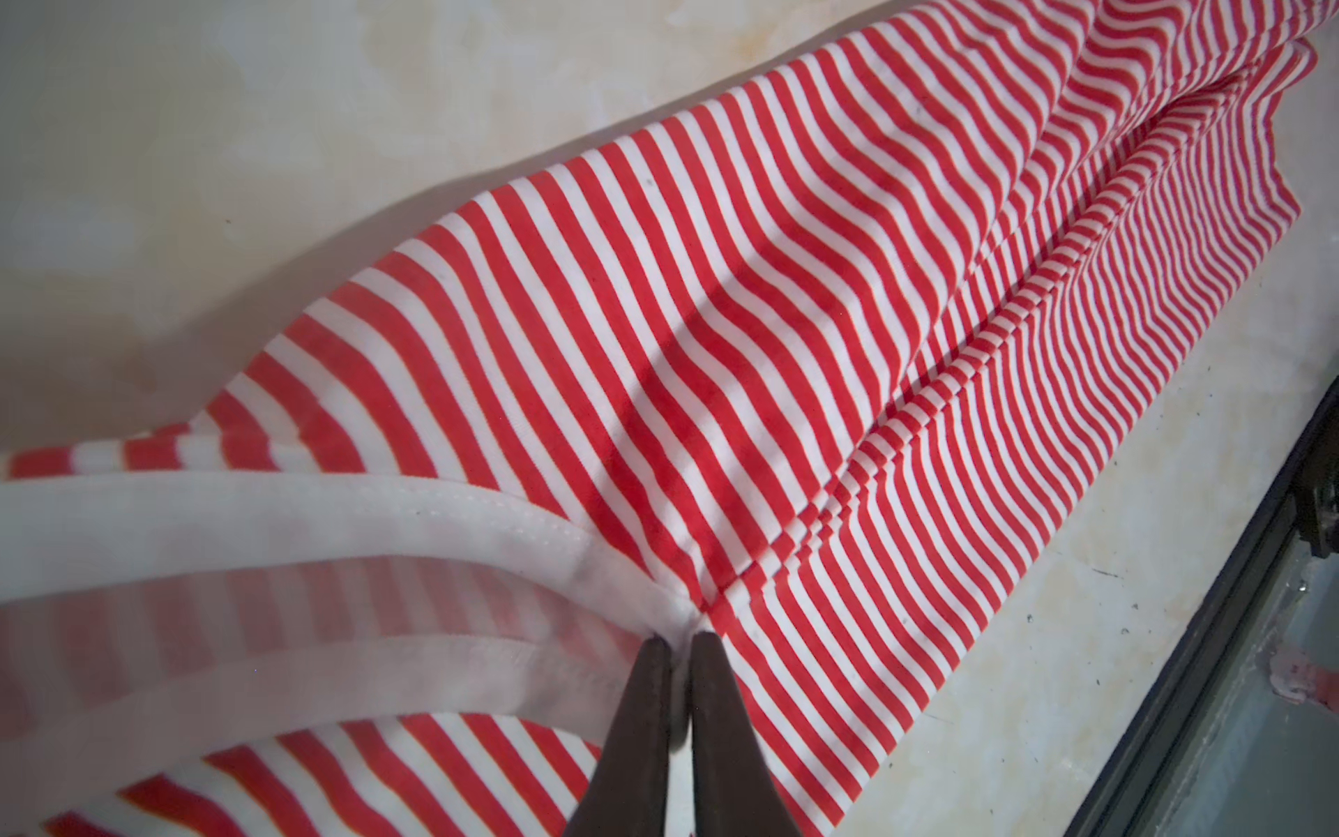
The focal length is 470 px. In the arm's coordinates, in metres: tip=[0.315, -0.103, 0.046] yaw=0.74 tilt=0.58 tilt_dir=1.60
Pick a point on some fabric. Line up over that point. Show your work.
Fabric: at (750, 381)
Going straight down, the gripper lands at: (673, 671)
Error right in the picture ≈ 0.031 m
Error up in the picture ≈ 0.056 m
Picture right, in the arm's axes = (cos(yaw), sin(yaw)) = (cos(0.74), sin(0.74)) = (0.738, 0.674)
Picture up, in the arm's axes = (-sin(yaw), cos(yaw)) = (-0.674, 0.738)
Move = error right × picture right + error up × picture up = 0.031 × (0.738, 0.674) + 0.056 × (-0.674, 0.738) = (-0.015, 0.062) m
Target = tip + move = (0.315, -0.103) + (-0.015, 0.062) = (0.300, -0.041) m
Length of the move = √((-0.015)² + 0.062²) = 0.064 m
Already lined up (within 0.02 m)? 0.064 ≥ 0.02, so no
